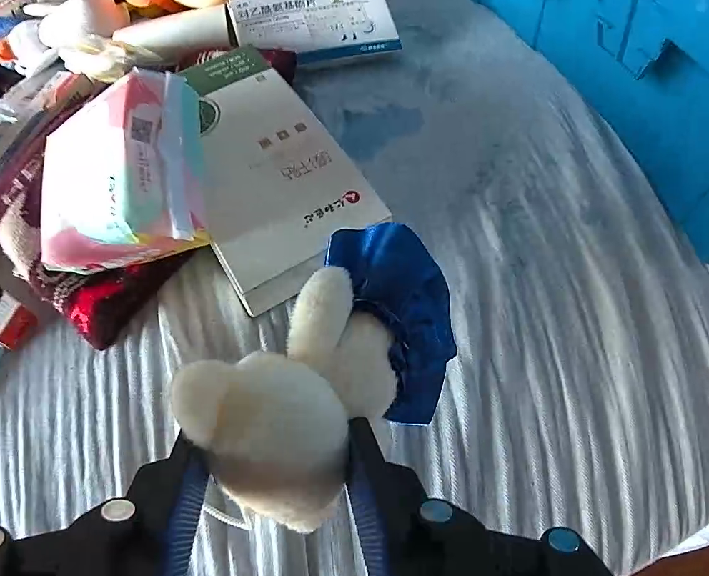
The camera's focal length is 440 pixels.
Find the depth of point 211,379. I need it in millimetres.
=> Approx. 101 mm.
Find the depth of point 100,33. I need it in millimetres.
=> Approx. 281 mm.
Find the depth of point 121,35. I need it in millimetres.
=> Approx. 278 mm.
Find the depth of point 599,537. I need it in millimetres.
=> Approx. 149 mm.
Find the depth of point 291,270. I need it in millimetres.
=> Approx. 174 mm.
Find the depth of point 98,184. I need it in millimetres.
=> Approx. 141 mm.
